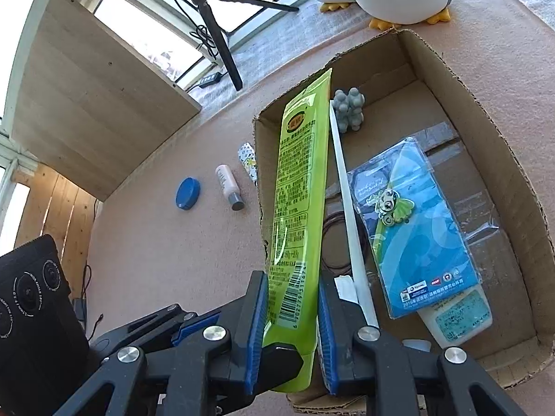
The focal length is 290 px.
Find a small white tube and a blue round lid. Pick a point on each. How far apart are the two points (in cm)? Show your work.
Small white tube: at (354, 246), depth ≈ 19.4 cm
Blue round lid: at (187, 192), depth ≈ 41.1 cm
Difference in the image plane ≈ 20.5 cm
Depth difference = 41.1 - 19.4 = 21.7 cm
Distance = √(difference in the image plane² + depth difference²) = √(20.5² + 21.7²) = 29.9 cm
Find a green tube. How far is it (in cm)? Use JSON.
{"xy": [293, 261], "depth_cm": 11.5}
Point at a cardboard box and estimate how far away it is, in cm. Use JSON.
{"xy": [413, 94], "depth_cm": 23.6}
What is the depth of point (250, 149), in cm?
35.4
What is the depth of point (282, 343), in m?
0.10
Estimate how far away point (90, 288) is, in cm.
66.0
